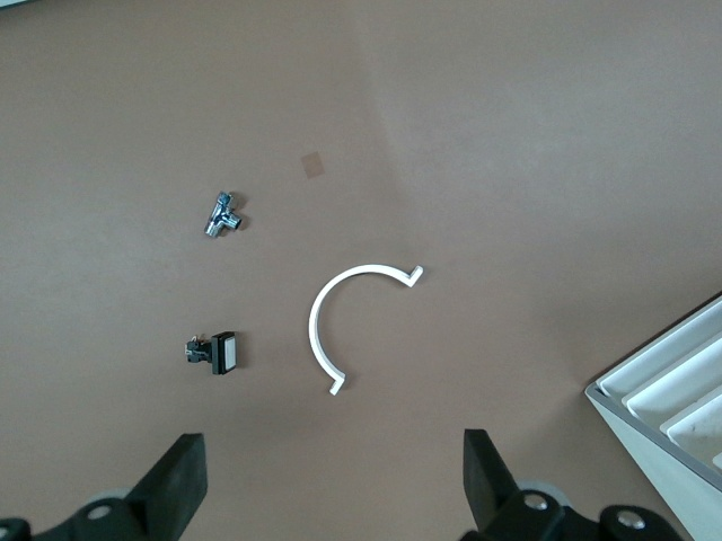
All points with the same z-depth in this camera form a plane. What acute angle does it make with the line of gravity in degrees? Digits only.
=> 86
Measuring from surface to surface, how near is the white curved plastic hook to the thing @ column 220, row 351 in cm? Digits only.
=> 9.9
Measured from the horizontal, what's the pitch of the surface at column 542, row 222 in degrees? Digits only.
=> 0
